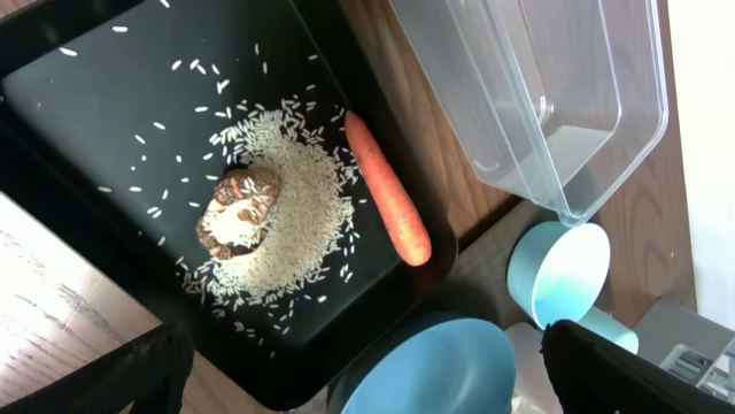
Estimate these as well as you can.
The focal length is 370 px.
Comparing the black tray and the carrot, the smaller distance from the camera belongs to the black tray.
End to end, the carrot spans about 13 cm.
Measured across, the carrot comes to 2 cm.
